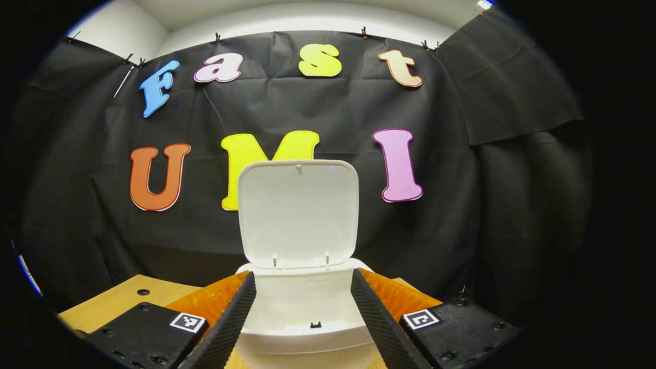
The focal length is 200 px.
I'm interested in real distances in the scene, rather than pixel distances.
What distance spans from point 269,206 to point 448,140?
2.498 feet

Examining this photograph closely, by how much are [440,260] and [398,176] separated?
1.426 feet

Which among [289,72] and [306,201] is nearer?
[306,201]

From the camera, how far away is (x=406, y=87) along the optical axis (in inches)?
30.33

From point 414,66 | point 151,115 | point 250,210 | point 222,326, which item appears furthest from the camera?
point 414,66

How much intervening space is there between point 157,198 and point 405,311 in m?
0.841

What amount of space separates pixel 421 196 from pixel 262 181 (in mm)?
634

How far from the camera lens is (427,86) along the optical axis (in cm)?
74.6

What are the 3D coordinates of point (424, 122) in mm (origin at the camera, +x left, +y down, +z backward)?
(-412, -293, -735)

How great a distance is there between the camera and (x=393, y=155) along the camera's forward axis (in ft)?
2.363

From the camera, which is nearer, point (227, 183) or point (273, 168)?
point (273, 168)

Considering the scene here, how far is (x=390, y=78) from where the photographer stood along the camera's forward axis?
0.777 metres

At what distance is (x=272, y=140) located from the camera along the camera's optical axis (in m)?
0.698

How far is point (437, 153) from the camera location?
0.718 m

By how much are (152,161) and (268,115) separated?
535mm

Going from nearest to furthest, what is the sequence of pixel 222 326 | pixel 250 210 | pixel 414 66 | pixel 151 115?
pixel 222 326
pixel 250 210
pixel 151 115
pixel 414 66

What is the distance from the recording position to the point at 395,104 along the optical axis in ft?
2.503

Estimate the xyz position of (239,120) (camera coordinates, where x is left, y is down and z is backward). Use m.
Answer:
(0.335, -0.288, -0.682)

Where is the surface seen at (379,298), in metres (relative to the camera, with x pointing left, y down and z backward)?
(-0.034, 0.079, -0.102)

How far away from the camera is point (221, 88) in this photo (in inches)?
26.39

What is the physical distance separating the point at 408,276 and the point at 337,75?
1.023m

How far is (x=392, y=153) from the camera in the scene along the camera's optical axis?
721 mm

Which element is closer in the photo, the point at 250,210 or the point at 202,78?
the point at 250,210
